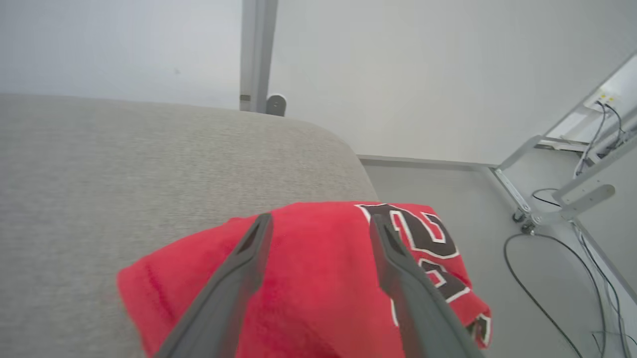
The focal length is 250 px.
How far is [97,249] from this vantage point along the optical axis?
171mm

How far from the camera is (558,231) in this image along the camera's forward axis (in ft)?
2.825

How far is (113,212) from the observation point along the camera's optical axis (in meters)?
0.192

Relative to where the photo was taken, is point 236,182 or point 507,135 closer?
point 236,182

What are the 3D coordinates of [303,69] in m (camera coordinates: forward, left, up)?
(0.504, 0.027, 0.228)

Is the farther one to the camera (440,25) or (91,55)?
(440,25)

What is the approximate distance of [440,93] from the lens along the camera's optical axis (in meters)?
0.631

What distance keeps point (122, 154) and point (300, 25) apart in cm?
36.8

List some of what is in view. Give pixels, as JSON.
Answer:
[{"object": "number", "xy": [422, 238]}, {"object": "garment", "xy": [308, 278]}]

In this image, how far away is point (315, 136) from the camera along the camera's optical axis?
348 millimetres

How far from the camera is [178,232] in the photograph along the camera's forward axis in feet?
0.645

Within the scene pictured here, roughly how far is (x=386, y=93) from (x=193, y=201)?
1.712 feet

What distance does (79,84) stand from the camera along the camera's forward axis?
369mm

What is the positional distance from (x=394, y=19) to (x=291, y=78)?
23.0 cm

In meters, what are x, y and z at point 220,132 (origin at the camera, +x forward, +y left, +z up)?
(0.298, 0.117, 0.058)

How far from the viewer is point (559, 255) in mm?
787

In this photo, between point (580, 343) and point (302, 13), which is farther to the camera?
point (580, 343)

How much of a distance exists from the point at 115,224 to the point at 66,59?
0.335 metres
